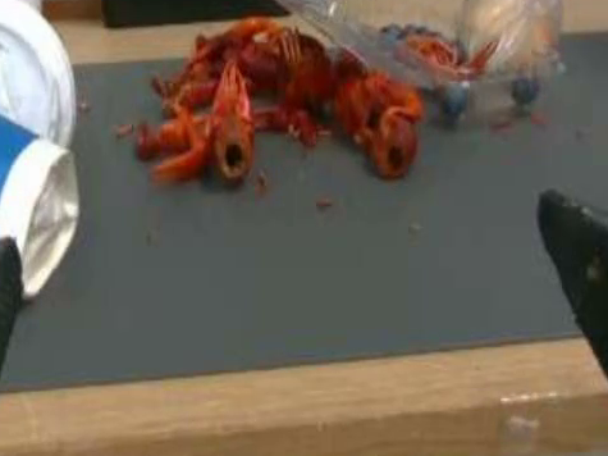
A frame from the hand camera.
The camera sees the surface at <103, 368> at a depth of 242 millimetres.
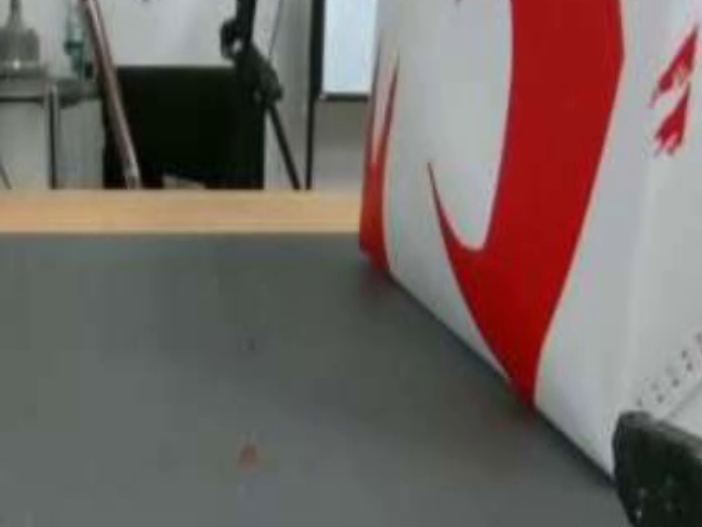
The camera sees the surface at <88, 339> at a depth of 338 millimetres.
